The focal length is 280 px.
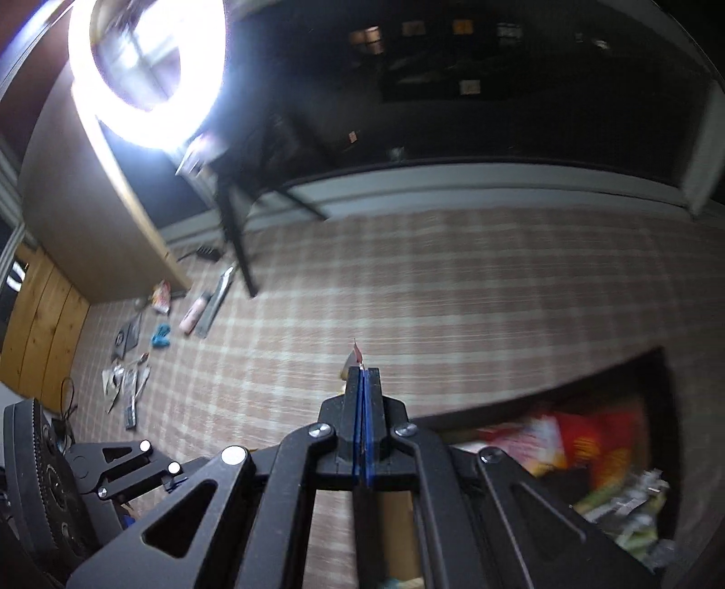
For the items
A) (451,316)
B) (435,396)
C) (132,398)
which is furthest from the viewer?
(132,398)

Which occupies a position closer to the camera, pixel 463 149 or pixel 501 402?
pixel 501 402

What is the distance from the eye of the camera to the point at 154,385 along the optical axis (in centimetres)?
33.4

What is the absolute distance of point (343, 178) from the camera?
387 mm

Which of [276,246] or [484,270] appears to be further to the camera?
[276,246]

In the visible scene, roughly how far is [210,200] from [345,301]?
268 mm

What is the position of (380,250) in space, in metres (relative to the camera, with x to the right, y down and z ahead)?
(0.024, -0.064, 0.337)

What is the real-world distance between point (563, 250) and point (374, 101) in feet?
0.96

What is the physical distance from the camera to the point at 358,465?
0.07m

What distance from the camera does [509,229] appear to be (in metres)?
0.30

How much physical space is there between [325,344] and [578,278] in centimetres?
30.3

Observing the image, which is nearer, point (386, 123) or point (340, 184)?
point (386, 123)

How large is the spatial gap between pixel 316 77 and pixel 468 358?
35.8 centimetres

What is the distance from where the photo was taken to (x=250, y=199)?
1.352 ft

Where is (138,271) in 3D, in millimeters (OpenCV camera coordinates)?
(-395, -57, 380)

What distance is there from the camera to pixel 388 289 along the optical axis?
1.015ft

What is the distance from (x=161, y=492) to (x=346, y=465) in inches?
15.59

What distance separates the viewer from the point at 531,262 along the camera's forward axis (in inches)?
10.95

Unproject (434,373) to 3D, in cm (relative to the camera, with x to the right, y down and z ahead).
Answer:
(6.9, 6.6, 25.4)

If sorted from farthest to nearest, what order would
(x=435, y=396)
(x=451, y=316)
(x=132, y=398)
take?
(x=132, y=398)
(x=451, y=316)
(x=435, y=396)

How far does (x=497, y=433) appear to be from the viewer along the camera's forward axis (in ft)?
0.58

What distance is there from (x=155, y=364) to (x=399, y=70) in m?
0.54

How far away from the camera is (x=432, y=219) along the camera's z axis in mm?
340
